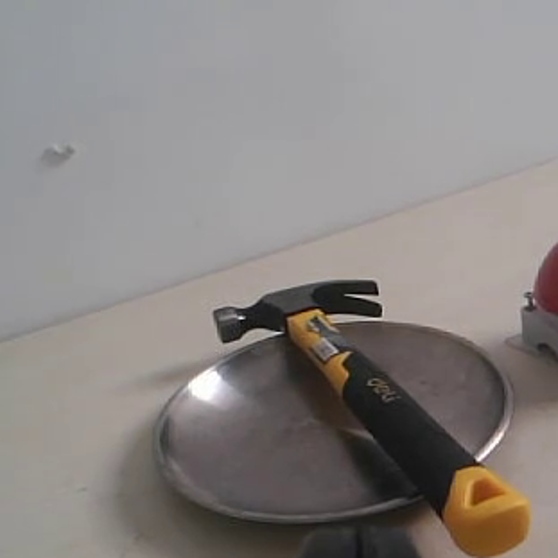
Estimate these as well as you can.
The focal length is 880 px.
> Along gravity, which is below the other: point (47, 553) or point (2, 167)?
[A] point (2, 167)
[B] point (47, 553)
B
